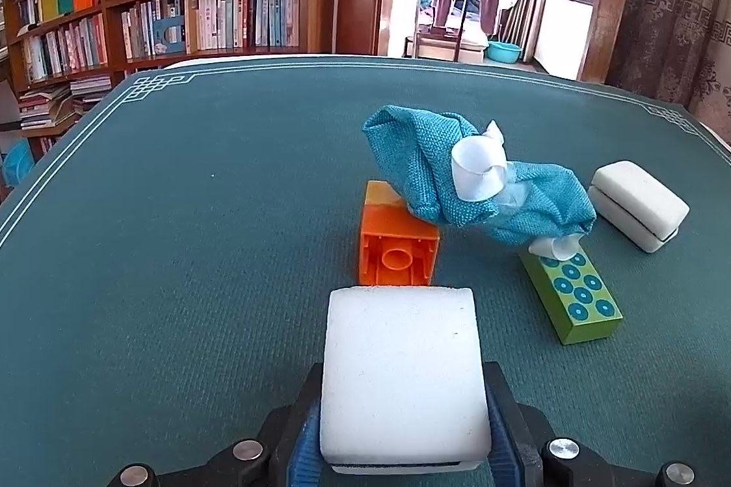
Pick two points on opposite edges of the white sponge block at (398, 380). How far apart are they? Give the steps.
Actual size ≈ 4.2 cm
Edge pixels: (323, 380), (482, 380)
Size in pixels = 482 − 323 = 159 px
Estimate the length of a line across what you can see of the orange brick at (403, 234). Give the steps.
Actual size ≈ 3.1 cm
Edge pixels: (360, 232), (439, 236)
Size in pixels = √((439 − 360)² + (236 − 232)²) = 79 px
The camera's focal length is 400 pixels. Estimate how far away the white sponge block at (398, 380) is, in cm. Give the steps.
Depth = focal length × actual size ÷ size in pixels = 400 × 4.2 ÷ 159 = 10.6 cm
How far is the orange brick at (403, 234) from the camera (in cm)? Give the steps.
Depth = focal length × actual size ÷ size in pixels = 400 × 3.1 ÷ 79 = 15.7 cm
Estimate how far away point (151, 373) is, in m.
0.14
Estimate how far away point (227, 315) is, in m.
0.16
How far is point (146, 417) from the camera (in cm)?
12.1
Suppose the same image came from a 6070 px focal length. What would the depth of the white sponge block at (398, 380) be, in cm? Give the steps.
Depth = focal length × actual size ÷ size in pixels = 6070 × 4.2 ÷ 159 = 160.3 cm
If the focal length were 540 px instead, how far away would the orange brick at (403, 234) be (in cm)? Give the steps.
Depth = focal length × actual size ÷ size in pixels = 540 × 3.1 ÷ 79 = 21.2 cm
